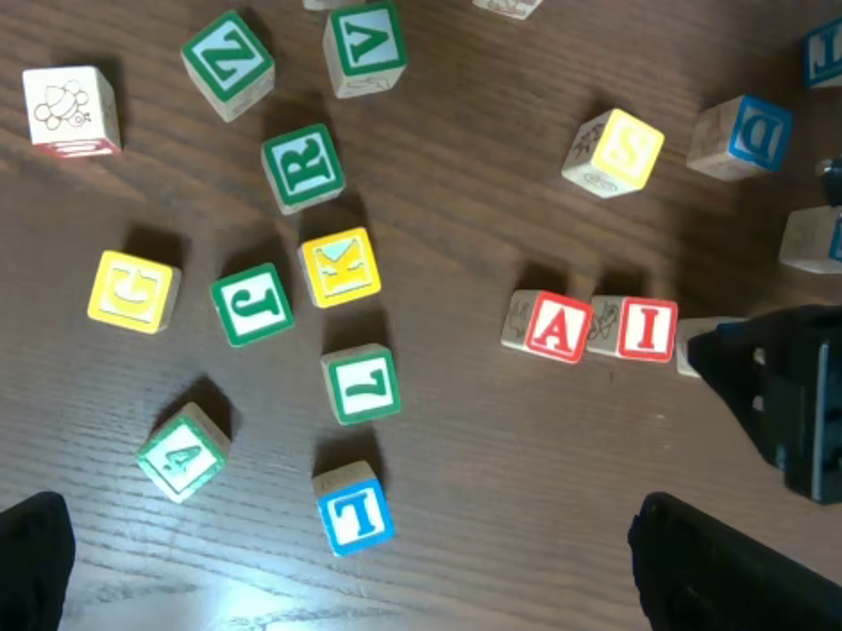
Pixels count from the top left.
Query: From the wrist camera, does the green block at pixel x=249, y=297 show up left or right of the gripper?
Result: My answer: left.
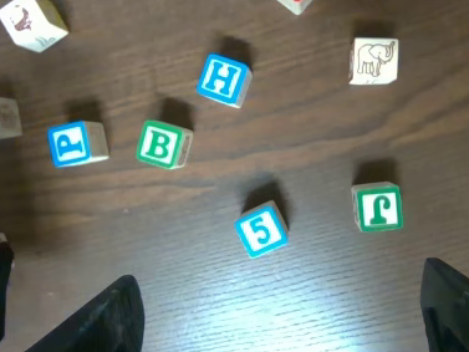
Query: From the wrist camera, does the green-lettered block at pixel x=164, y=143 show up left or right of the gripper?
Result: My answer: left.
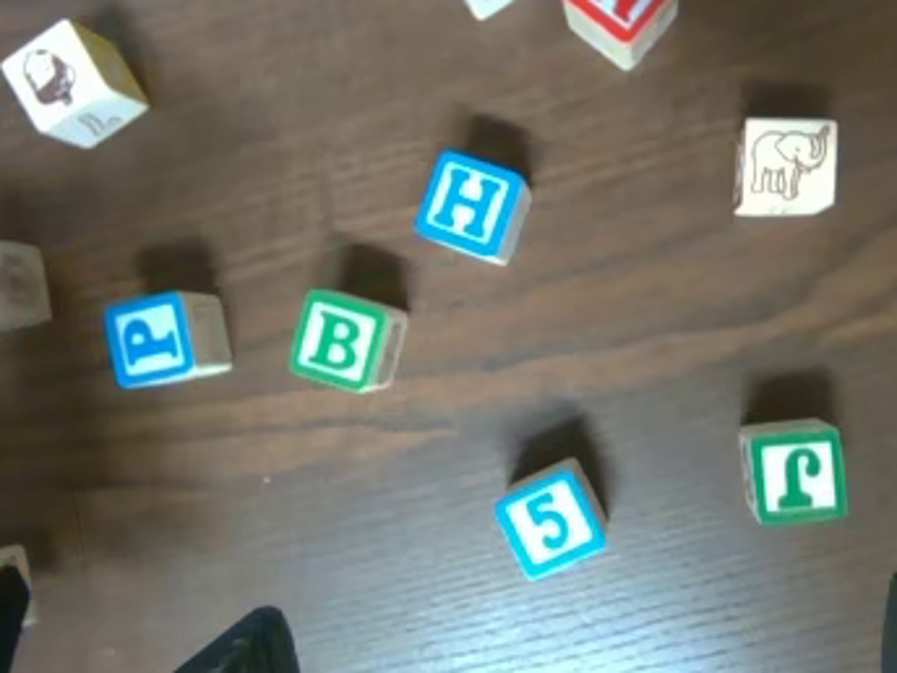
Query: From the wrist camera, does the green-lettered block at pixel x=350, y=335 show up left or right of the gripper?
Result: My answer: left.
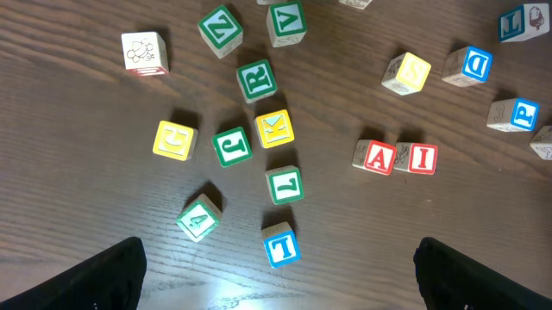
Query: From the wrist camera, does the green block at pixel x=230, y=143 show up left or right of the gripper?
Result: My answer: left.
